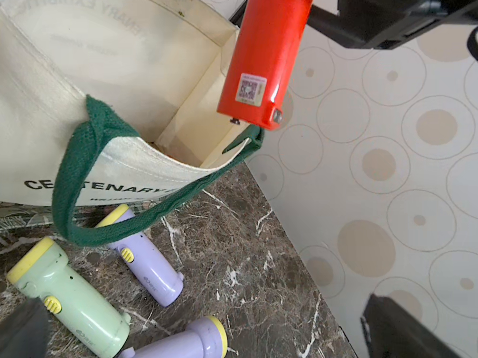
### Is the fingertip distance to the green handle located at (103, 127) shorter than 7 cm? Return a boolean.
False

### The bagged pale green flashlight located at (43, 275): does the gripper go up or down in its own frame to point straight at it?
down

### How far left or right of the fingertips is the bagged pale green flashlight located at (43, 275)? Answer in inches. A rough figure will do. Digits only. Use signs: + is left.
6

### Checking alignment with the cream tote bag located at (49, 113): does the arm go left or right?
left

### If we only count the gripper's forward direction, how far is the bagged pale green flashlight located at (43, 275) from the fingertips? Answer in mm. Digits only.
136

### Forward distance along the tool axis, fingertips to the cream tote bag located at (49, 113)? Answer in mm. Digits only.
107

